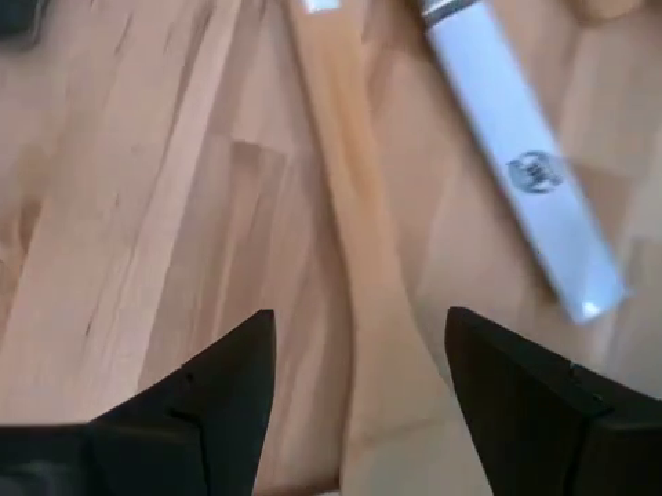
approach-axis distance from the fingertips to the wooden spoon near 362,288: 53mm
